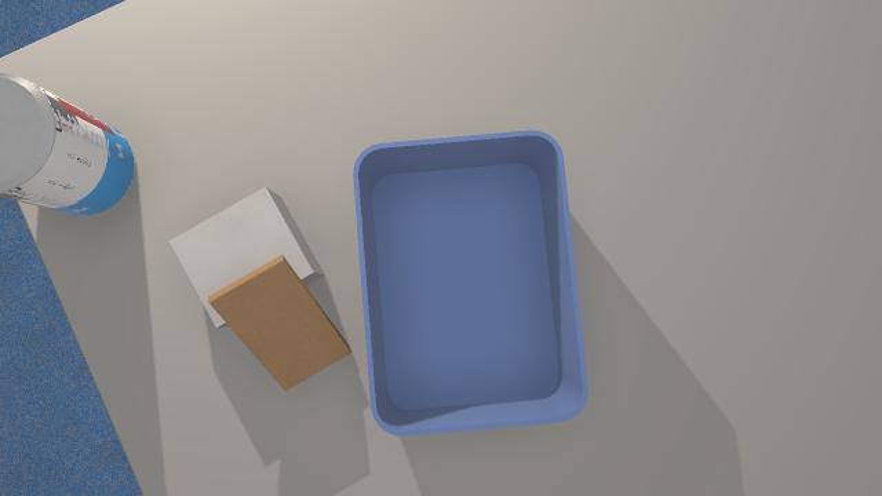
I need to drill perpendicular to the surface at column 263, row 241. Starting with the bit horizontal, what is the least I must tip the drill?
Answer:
90°
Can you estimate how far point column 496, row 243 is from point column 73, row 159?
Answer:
29cm
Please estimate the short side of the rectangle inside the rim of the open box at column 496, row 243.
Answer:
13cm
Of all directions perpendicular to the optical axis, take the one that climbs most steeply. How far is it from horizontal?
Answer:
5°
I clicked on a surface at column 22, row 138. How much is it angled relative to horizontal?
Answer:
0°
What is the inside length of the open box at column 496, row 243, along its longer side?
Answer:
18cm
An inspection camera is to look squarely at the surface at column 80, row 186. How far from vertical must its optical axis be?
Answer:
90°
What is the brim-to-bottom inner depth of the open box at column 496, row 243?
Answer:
8cm
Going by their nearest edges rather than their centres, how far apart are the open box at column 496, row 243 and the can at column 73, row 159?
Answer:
18cm
